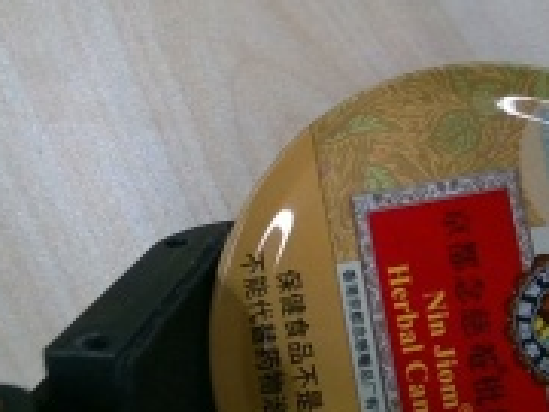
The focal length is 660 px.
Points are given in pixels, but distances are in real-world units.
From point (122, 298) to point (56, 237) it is 4.5 centimetres.
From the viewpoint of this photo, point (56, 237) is 11.6 centimetres away.
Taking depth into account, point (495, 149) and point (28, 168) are 8.1 centimetres apart.
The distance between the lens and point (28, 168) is 11.8 centimetres.
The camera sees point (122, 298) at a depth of 7.6 centimetres.
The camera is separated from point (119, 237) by 11.4 centimetres.
